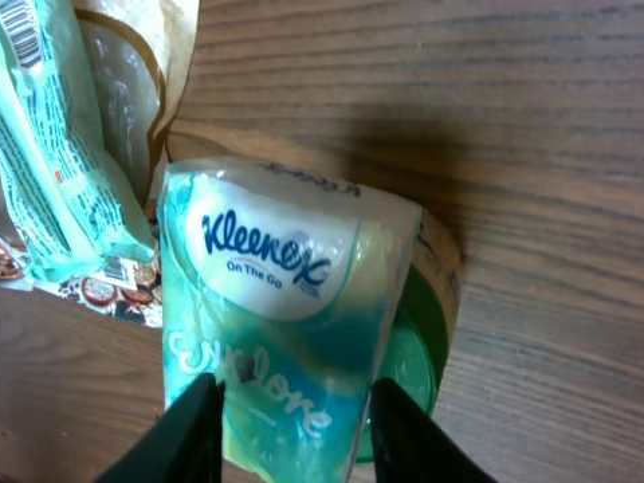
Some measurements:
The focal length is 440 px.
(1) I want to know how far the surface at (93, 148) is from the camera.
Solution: 18.0 centimetres.
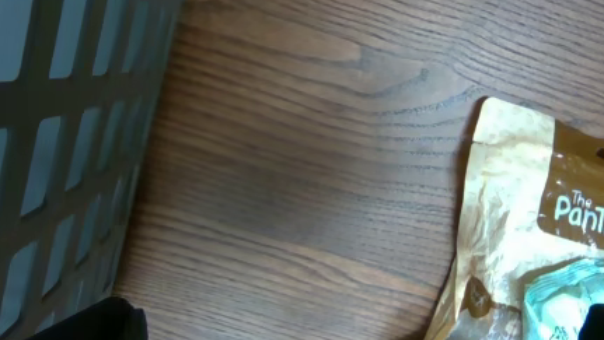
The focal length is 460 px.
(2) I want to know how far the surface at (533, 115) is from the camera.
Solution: 24.2 centimetres.
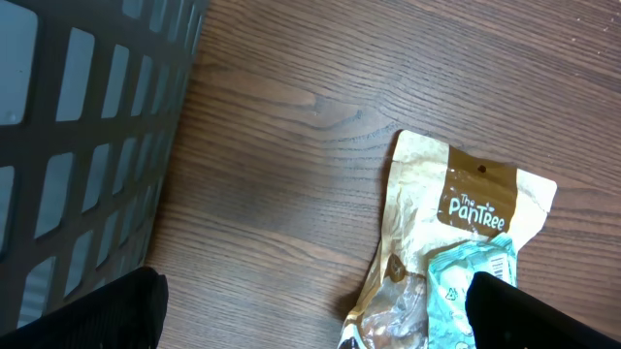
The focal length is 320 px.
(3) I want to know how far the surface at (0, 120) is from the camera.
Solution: 7.5 centimetres.
